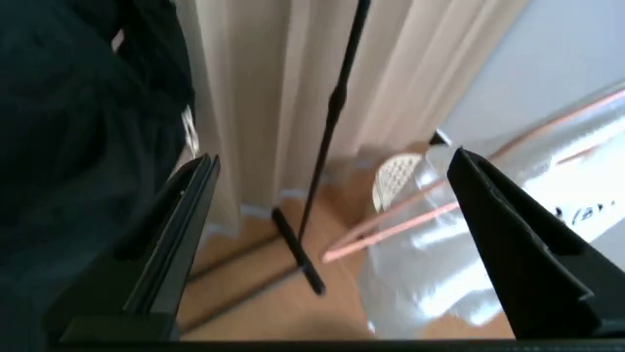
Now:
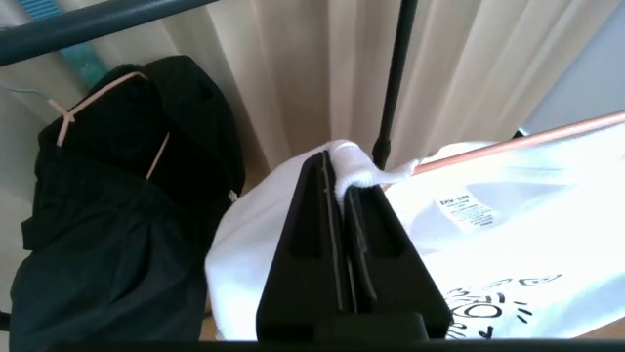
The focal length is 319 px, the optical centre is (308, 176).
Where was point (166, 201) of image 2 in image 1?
[131, 79]
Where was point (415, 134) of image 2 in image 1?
[355, 116]
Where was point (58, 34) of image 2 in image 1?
out of view
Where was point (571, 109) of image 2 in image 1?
[477, 112]
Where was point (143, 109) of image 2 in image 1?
out of view
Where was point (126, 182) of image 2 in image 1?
[86, 37]
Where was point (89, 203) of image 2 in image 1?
[37, 45]
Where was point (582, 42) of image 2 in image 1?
[486, 52]
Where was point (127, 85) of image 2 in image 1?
out of view
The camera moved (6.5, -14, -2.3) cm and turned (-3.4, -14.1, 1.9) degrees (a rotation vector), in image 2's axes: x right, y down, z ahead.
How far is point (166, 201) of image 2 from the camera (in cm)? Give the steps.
Same point in image 1: (131, 79)
Lens distortion: small
Without the rotation = (131, 79) rotated by (3.4, 14.1, -1.9) degrees = (218, 73)
Shift in y = 73 - 201 = -128 px
Pixels from centre = 73 - 176 = -103 px
Depth = (focal length × move down - pixels from centre × move ahead) / shift = (319 × (-14) - (-103) × (-2.3)) / (-128) = (-4466 - 236.9) / (-128) = -4702.9 / (-128) = 36.7 cm
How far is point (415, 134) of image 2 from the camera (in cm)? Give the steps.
Same point in image 1: (355, 116)
Lens distortion: small
Without the rotation = (355, 116) rotated by (3.4, 14.1, -1.9) degrees = (439, 88)
Shift in y = 88 - 134 = -46 px
Pixels from centre = 88 - 176 = -88 px
Depth = (focal length × move down - pixels from centre × move ahead) / shift = (319 × (-14) - (-88) × (-2.3)) / (-46) = (-4466 - 202.4) / (-46) = -4668.4 / (-46) = 101.5 cm
